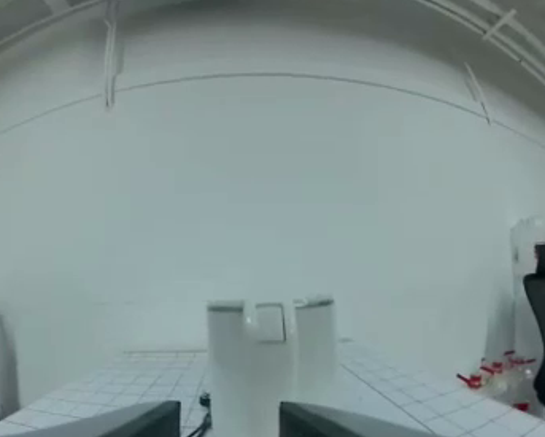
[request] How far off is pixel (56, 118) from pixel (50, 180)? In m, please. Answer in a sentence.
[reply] The distance from pixel (50, 180) to pixel (56, 118) is 0.39 m.
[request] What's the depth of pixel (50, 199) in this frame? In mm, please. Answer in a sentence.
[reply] Measured from the camera, pixel (50, 199) is 900 mm away.
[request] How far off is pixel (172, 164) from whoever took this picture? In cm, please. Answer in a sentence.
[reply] Measured from the camera, pixel (172, 164) is 103 cm away.
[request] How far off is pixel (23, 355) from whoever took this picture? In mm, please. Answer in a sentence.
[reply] Along the camera's viewing axis, pixel (23, 355) is 653 mm out.
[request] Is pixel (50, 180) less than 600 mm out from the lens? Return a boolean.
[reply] false
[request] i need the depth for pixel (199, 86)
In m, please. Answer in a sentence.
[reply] The camera sees pixel (199, 86) at a depth of 1.17 m.
